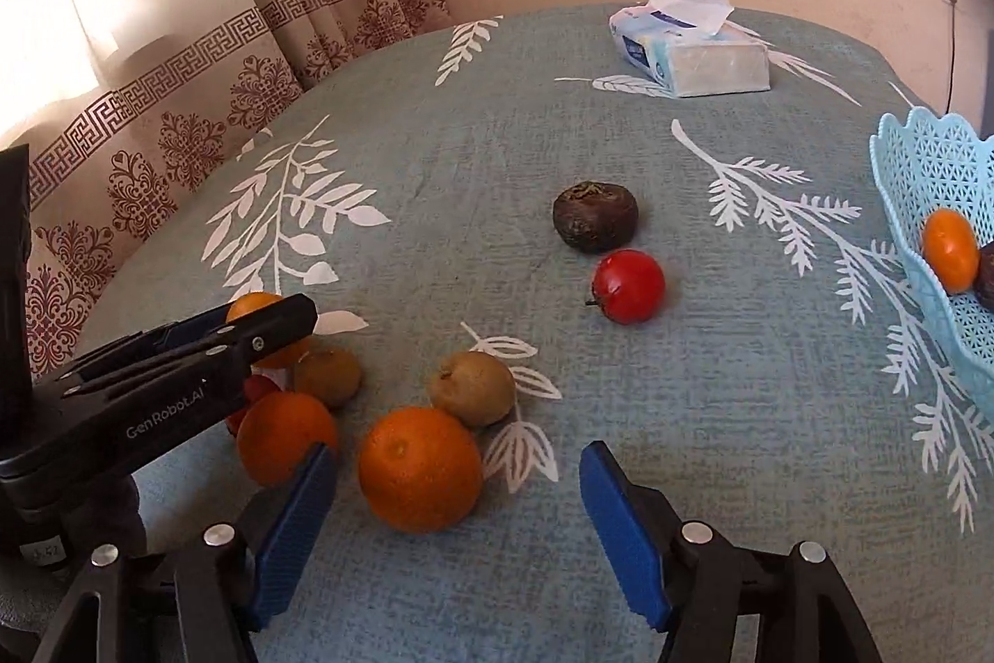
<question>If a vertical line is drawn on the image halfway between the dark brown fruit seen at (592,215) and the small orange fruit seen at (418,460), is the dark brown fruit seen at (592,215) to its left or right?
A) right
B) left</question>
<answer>A</answer>
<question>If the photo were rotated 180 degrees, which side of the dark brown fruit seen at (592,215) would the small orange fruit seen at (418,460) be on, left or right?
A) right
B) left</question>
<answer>A</answer>
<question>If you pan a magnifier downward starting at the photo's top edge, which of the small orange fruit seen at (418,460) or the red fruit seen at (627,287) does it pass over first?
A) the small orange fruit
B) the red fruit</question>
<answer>B</answer>
